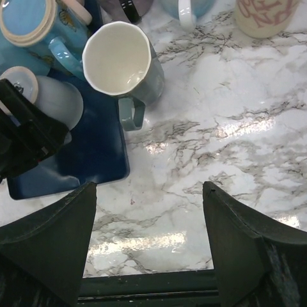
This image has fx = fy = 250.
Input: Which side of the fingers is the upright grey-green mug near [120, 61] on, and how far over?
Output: Left 3.9cm.
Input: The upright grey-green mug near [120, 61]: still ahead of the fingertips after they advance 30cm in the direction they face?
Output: Nope.
